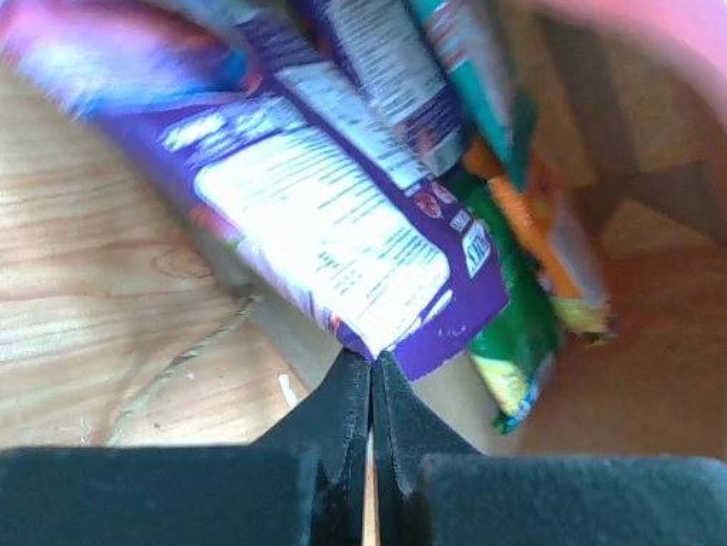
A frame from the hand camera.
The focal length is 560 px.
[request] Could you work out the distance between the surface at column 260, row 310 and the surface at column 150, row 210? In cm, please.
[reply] 5.6 cm
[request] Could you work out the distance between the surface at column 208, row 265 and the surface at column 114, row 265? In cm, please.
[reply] 3.5 cm
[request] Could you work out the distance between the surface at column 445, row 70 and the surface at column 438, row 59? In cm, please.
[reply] 0.6 cm
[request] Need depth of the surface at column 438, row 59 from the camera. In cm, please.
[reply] 27.5 cm
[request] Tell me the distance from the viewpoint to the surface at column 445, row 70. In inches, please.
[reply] 10.9 in
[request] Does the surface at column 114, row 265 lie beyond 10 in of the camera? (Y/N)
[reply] N
